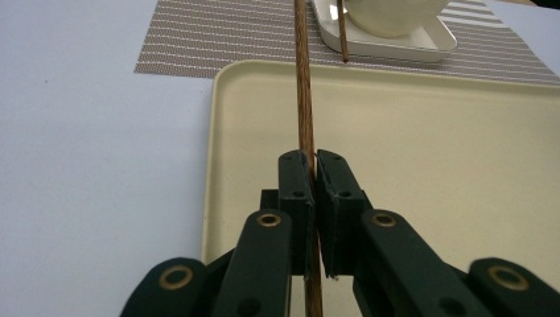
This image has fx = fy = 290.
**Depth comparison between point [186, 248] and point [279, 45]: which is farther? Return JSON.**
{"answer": "point [279, 45]"}

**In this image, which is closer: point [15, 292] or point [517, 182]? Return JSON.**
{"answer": "point [15, 292]"}

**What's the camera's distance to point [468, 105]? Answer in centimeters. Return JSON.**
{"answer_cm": 26.1}

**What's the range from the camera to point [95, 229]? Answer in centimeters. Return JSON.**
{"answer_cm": 14.4}

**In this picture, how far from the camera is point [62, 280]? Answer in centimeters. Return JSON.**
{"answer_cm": 12.8}

